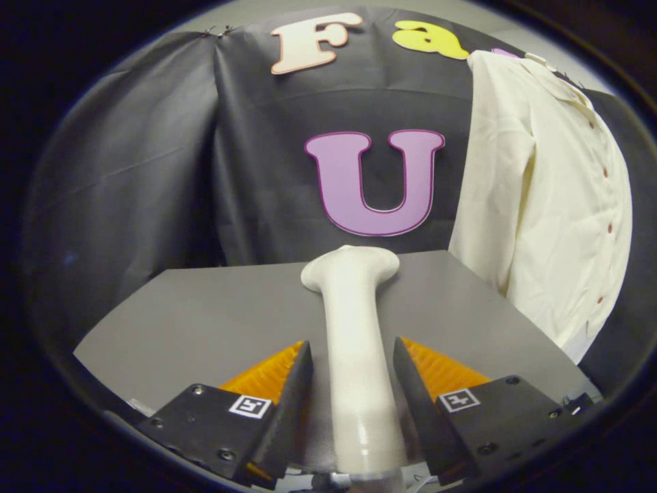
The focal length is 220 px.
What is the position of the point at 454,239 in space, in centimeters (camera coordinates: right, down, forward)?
(17.6, -1.3, 27.9)

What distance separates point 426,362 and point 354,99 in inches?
22.91

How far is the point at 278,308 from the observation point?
0.218 m

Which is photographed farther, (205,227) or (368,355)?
(205,227)

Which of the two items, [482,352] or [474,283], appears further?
[474,283]

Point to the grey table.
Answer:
[199, 321]

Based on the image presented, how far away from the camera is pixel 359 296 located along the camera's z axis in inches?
6.51

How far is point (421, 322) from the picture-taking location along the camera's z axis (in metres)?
0.166

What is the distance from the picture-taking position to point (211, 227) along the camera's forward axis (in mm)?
485

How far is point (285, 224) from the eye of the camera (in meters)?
0.582

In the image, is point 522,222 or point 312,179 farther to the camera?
point 312,179

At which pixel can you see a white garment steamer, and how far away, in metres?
[353,321], 0.144 metres

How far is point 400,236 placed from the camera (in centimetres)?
54.0

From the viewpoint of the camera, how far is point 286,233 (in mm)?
591

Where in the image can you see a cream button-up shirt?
[549,206]

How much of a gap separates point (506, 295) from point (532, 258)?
0.182ft

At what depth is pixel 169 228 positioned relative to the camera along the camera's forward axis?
0.372 meters

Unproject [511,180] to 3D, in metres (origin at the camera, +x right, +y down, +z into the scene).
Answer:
(0.175, -0.078, 0.155)

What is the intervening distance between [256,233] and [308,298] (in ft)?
1.205

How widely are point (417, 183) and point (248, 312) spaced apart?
452 millimetres
